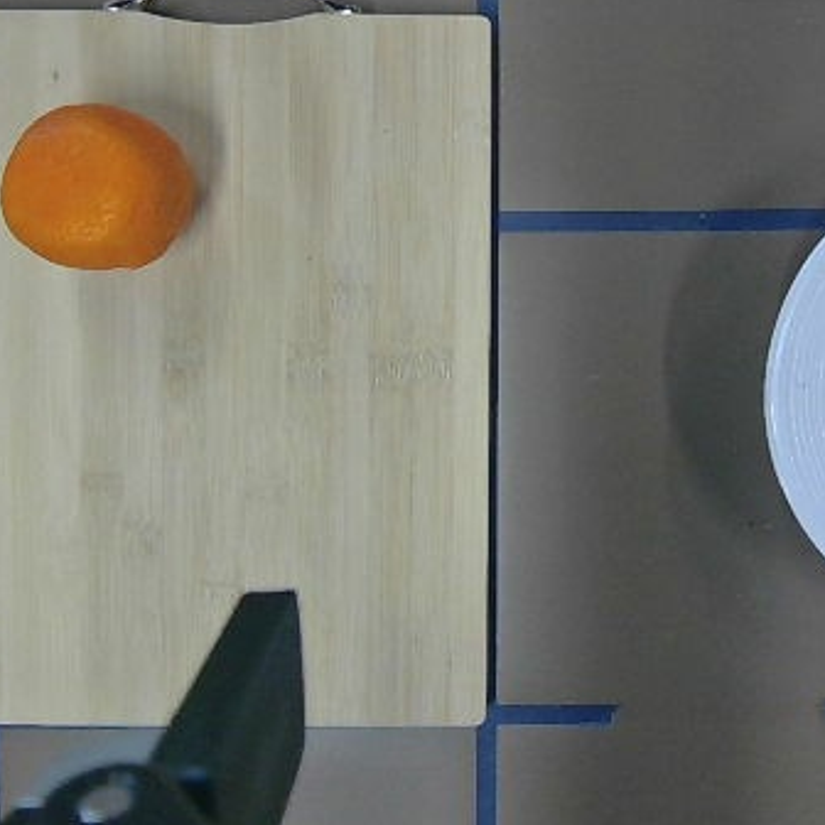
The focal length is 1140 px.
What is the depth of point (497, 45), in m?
0.533
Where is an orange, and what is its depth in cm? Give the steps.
Position in the image: (99, 185)
Endpoints: (13, 148), (182, 232)
Size in the image = √((182 − 13)² + (232 − 148)²) = 189 px
Actual size ≈ 7.4 cm
Depth = focal length × actual size ÷ size in the image = 1140 × 7.4 ÷ 189 = 44.6 cm
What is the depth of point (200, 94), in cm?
52.3
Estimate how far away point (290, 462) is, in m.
0.533
